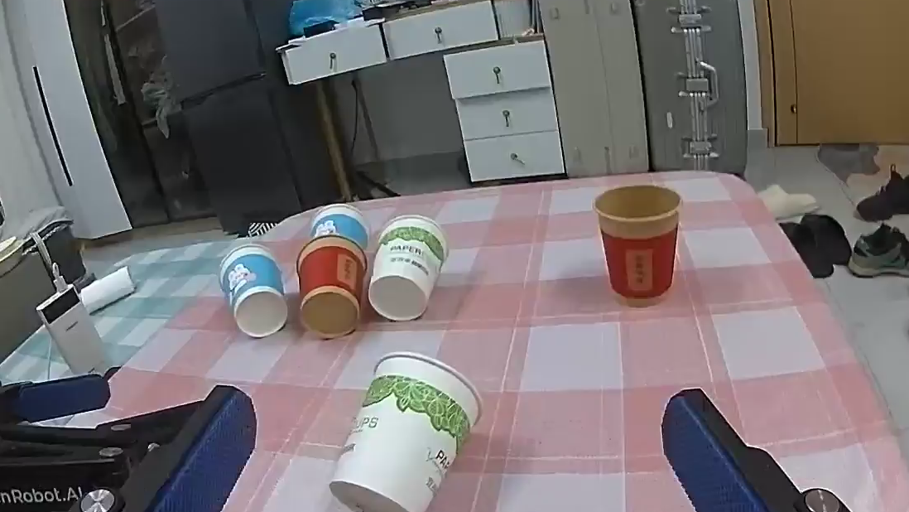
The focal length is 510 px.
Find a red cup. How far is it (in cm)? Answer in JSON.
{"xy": [649, 263], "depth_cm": 38.6}
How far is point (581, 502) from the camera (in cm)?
25.7
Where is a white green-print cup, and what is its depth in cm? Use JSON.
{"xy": [419, 413], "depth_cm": 24.9}
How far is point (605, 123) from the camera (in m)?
1.657
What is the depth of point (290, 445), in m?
0.342
